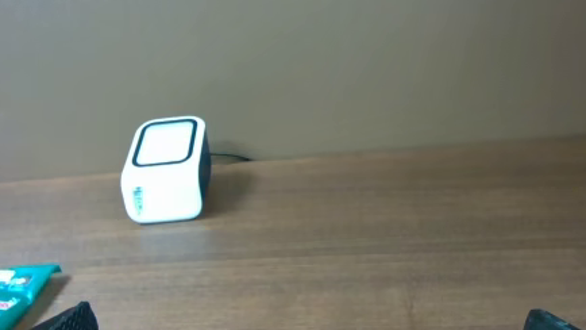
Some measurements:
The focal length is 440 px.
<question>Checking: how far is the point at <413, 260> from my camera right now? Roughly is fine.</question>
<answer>approx. 40 cm</answer>
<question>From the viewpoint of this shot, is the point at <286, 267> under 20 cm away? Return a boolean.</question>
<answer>false</answer>
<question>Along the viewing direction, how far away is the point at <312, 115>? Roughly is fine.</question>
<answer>approx. 61 cm</answer>
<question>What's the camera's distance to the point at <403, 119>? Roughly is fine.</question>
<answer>approx. 61 cm</answer>
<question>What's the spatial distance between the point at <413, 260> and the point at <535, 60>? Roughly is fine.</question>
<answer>approx. 35 cm</answer>
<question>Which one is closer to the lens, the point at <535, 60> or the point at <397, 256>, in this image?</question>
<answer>the point at <397, 256></answer>
